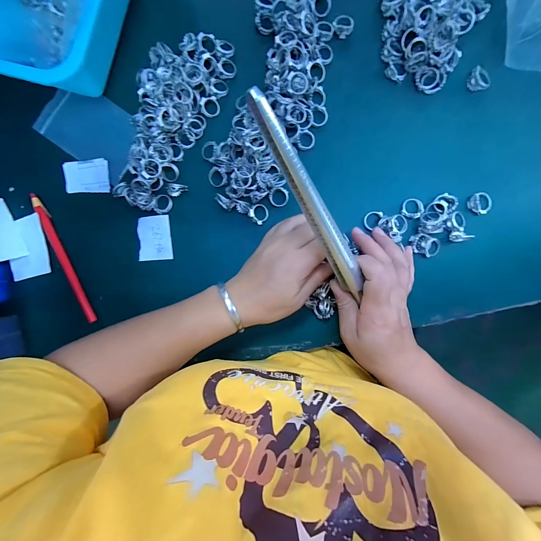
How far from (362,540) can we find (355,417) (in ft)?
0.23

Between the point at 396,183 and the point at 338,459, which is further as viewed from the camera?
the point at 396,183

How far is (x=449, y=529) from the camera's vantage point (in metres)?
0.14

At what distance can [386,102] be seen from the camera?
30.8cm

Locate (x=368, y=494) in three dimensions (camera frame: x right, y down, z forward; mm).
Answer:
(55, 127, 151)

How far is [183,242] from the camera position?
319 millimetres

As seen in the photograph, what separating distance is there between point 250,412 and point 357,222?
0.22 m

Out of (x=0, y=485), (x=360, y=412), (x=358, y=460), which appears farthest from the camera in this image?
(x=360, y=412)

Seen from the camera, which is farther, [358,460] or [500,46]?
[500,46]

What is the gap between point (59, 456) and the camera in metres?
0.16

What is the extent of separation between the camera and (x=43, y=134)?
318mm

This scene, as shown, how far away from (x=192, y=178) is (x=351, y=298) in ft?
0.74

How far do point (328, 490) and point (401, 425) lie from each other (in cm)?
7.6

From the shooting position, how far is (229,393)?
191 mm

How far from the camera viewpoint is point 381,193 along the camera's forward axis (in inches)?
12.12

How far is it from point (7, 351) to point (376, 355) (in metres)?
0.40

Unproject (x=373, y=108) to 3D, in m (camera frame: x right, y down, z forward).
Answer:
(0.119, -0.187, 0.309)

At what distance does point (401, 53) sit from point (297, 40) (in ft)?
0.39

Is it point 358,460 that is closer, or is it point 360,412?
point 358,460

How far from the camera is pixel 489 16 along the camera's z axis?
0.960 feet

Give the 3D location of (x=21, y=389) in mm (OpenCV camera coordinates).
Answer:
(-165, 78, 176)

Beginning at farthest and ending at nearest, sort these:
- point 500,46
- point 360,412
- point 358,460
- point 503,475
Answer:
1. point 500,46
2. point 503,475
3. point 360,412
4. point 358,460

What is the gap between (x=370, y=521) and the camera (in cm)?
13.9
